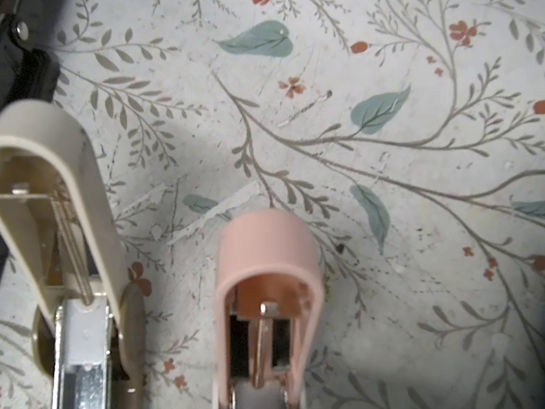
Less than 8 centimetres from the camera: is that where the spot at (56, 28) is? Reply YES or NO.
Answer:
NO
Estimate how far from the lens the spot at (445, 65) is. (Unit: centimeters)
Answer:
18.4 centimetres
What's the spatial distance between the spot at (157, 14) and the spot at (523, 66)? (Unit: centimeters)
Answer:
16.9 centimetres
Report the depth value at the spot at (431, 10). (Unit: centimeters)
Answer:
19.5 centimetres
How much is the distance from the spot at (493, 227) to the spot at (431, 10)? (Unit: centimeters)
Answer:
10.2 centimetres
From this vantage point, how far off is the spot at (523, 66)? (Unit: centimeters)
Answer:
18.8 centimetres
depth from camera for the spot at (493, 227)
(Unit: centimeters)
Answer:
15.8 centimetres
